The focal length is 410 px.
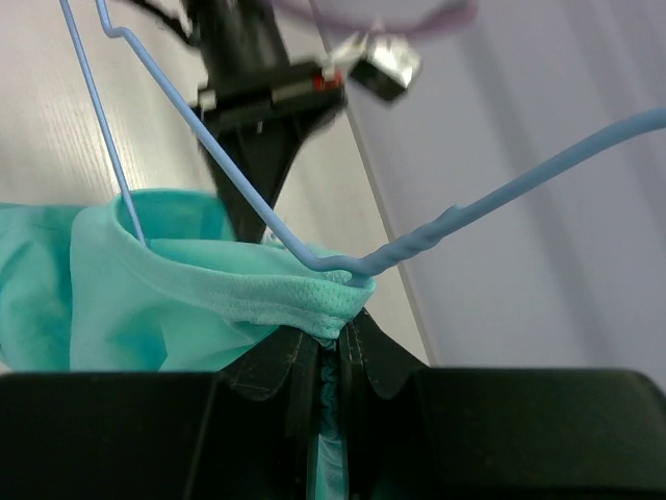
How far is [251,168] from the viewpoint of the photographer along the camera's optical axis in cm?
26.5

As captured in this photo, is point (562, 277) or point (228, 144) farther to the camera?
point (562, 277)

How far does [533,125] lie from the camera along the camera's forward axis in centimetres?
52.8

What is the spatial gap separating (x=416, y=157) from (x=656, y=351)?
1.328 ft

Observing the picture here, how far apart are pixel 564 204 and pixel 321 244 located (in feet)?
1.059

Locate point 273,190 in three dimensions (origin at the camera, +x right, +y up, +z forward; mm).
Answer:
(-37, 38, 272)

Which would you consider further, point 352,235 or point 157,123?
point 352,235

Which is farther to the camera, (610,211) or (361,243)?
(361,243)

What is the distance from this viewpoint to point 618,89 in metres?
0.458

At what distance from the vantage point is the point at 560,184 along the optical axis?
518 mm

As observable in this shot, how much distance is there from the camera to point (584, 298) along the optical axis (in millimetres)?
522

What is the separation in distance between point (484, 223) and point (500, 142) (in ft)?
0.380

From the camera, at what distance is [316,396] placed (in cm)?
9.7

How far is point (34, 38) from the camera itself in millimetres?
411

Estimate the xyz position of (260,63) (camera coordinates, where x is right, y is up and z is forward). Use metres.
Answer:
(-0.043, 0.117, 0.257)

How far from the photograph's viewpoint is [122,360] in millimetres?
229

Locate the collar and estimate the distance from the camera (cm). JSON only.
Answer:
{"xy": [208, 276], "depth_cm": 14.4}

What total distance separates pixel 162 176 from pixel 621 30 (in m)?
0.535
